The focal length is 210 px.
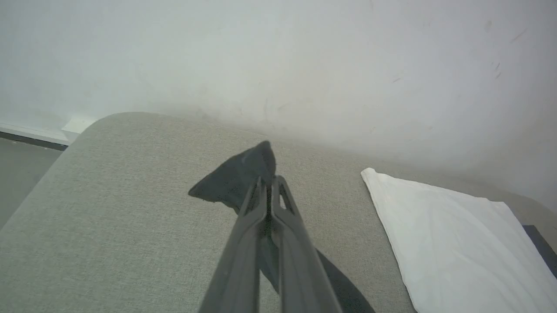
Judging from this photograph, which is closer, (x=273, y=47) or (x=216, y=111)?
(x=273, y=47)

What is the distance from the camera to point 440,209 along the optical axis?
0.397 metres

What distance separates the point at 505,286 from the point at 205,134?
555 millimetres

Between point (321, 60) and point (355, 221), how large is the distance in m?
0.296

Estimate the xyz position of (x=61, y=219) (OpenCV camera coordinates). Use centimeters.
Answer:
(-26.1, 8.1, 24.9)

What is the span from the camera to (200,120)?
567mm

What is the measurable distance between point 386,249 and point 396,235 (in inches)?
1.33

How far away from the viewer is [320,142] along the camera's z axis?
569 millimetres

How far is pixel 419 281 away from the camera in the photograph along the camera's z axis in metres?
0.286

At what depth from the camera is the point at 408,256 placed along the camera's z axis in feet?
1.010

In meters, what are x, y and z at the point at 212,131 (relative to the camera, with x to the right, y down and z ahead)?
(-0.125, -0.040, 0.414)

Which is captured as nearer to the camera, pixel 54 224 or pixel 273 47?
pixel 54 224

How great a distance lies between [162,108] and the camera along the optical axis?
55.2 centimetres

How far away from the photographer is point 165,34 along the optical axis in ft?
1.357

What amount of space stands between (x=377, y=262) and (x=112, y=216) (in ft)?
1.152

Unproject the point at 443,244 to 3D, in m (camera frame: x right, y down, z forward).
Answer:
(0.267, 0.150, 0.338)

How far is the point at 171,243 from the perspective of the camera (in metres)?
0.253

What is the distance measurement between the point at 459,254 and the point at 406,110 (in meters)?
0.289

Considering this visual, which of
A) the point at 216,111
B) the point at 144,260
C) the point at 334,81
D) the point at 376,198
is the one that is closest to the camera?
the point at 144,260

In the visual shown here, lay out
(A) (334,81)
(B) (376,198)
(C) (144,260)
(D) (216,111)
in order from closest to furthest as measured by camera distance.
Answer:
(C) (144,260)
(B) (376,198)
(A) (334,81)
(D) (216,111)

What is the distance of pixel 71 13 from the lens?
1.313 ft

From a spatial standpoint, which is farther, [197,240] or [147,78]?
[147,78]

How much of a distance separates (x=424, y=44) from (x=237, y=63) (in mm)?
344
